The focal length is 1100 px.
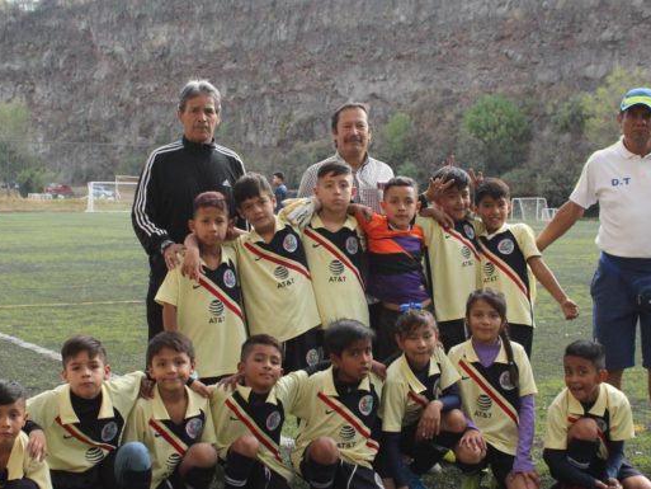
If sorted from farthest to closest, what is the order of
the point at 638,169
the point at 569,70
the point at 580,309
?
the point at 569,70 > the point at 580,309 > the point at 638,169

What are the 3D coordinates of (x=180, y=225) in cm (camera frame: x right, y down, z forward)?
(-71, -9, 544)

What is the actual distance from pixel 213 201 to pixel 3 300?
8.45 meters

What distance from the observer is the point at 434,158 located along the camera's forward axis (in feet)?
252

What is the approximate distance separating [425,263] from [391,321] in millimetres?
392

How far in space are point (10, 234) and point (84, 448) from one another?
2737 centimetres

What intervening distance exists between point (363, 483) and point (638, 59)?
7444 centimetres

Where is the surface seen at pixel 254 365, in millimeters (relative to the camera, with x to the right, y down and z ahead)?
(-300, 509, 4649)

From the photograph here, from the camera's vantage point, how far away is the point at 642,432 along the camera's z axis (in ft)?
19.7

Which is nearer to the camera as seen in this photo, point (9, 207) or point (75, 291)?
point (75, 291)

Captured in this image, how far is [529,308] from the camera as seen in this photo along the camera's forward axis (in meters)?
5.55

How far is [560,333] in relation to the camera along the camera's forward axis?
9.99m

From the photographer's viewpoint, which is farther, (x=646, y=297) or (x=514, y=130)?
(x=514, y=130)

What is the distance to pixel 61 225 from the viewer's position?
1499 inches

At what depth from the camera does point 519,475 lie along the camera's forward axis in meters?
4.81

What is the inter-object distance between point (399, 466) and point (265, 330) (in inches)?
34.7

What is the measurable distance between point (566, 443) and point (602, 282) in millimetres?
1097

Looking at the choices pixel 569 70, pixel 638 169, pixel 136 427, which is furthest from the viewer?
pixel 569 70

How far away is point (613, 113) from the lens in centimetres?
6266

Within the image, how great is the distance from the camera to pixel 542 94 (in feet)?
256

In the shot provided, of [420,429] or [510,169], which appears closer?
[420,429]

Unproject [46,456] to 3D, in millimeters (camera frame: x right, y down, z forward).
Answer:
(-1109, 842, 4366)

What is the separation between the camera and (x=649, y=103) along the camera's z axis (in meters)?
5.30
